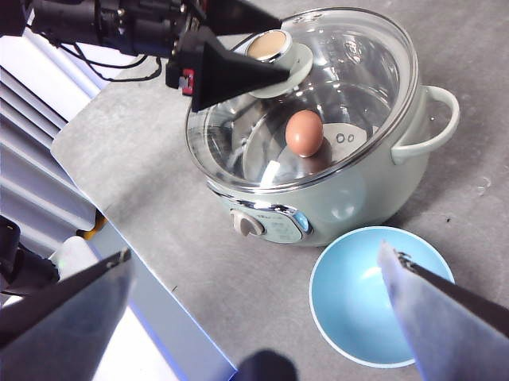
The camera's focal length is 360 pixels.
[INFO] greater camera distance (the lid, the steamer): lid
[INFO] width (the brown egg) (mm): 41
